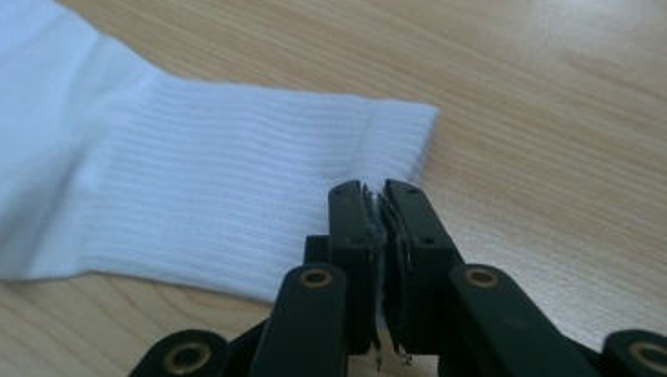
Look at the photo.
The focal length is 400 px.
> The spot at pixel (569,68) and the spot at pixel (50,336): distance? Give it in inches.
about 7.7 inches
> Seen from the camera, which is farther off, the spot at pixel (498,81) or the spot at pixel (50,336)?
the spot at pixel (498,81)
> From the camera's viewpoint, is the spot at pixel (106,370) closer in than the spot at pixel (212,110)?
yes
